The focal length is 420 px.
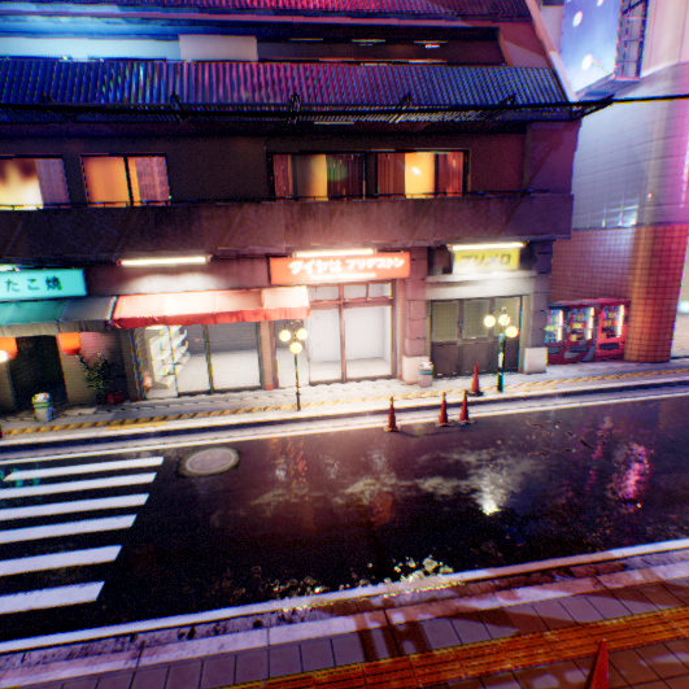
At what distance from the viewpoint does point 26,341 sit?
1378 centimetres

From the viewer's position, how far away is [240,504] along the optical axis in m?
7.40

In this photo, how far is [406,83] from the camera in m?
11.1

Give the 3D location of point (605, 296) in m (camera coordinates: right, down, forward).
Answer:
(9.42, -1.73, 15.64)

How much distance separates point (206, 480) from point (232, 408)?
347 cm

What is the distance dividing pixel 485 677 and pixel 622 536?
3.65 metres

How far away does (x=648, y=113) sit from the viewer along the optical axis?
1355cm

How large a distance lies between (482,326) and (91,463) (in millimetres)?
13617

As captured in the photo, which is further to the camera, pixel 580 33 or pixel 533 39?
pixel 580 33

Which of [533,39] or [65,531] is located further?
[533,39]

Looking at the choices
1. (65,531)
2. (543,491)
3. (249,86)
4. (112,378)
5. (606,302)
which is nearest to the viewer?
(65,531)

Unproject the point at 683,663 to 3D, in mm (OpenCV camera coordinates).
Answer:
(3380, 3205, 4317)

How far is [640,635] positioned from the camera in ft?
15.2

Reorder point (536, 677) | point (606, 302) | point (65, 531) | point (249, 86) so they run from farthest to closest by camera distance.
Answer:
1. point (606, 302)
2. point (249, 86)
3. point (65, 531)
4. point (536, 677)

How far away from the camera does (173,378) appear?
46.7 ft

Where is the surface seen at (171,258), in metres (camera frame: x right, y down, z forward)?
(-4.47, -2.20, 10.49)

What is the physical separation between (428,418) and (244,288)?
6.25 metres

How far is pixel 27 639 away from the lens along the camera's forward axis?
476 centimetres

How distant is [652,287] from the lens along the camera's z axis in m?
14.2

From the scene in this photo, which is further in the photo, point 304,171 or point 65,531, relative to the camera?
point 304,171

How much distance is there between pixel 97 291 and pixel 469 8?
44.1 feet

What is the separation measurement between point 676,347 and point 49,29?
23341 mm

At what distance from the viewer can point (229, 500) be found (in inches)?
296
